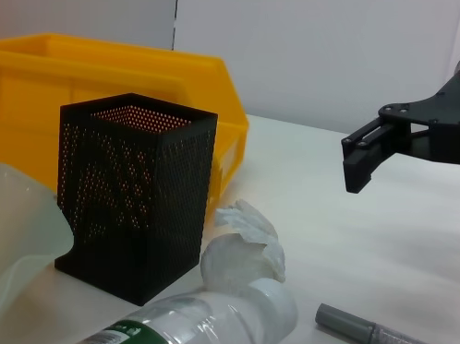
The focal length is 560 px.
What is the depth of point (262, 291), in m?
0.292
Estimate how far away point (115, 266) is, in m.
0.336
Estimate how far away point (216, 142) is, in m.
0.503
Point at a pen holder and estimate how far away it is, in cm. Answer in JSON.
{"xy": [136, 152], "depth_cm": 30.4}
